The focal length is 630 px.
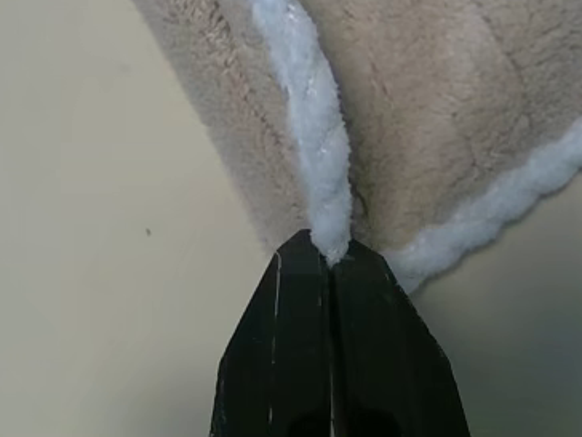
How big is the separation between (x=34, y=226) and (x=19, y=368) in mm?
29

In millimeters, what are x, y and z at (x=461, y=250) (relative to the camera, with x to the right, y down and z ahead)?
(32, 6, 121)

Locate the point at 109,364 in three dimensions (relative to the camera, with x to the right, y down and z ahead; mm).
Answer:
(-36, 29, 124)

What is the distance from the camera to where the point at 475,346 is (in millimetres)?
128

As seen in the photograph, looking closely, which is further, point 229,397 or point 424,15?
point 424,15

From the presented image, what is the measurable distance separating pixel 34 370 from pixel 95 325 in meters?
0.015

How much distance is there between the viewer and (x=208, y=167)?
124mm

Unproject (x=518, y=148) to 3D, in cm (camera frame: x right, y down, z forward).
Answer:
(4.2, -1.3, 11.8)

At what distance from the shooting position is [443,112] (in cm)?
11.8

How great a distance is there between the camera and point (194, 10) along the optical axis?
11.9 cm

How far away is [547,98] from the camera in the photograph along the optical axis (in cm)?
11.7

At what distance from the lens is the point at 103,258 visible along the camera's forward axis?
12.4 cm

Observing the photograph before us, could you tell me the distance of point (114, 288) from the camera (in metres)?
0.124

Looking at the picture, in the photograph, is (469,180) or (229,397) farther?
(469,180)

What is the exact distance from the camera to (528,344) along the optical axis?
12.8 centimetres

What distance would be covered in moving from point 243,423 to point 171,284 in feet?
0.162

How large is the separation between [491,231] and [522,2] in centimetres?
4.2

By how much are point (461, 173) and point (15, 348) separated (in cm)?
9.3

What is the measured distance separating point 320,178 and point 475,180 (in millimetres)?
29

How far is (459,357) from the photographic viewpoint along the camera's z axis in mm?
128
